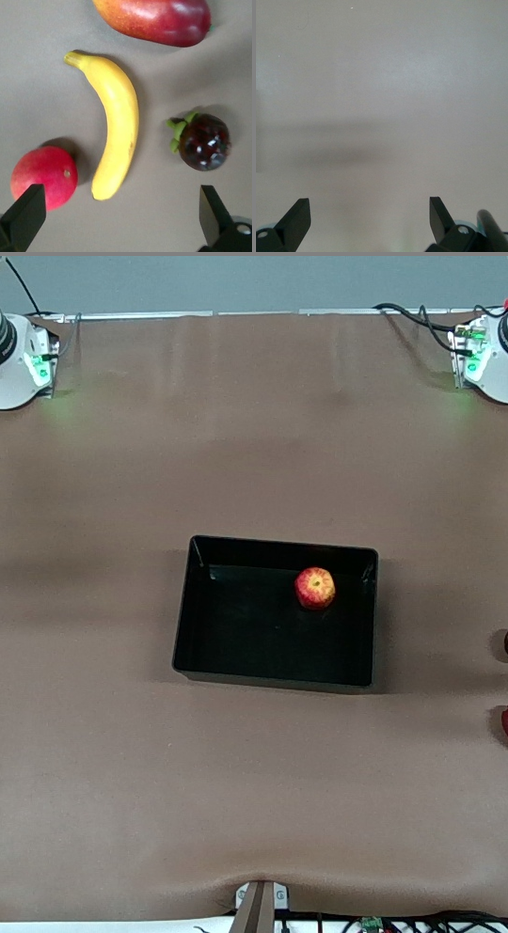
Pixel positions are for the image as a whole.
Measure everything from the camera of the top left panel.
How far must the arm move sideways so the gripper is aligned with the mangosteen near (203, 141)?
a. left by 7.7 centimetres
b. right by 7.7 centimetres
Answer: b. right by 7.7 centimetres
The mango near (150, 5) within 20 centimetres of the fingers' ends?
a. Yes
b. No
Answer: a. Yes
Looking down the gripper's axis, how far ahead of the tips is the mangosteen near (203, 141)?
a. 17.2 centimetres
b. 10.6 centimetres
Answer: b. 10.6 centimetres
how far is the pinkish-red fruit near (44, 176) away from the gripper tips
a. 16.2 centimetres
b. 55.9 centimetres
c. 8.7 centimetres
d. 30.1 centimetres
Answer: a. 16.2 centimetres
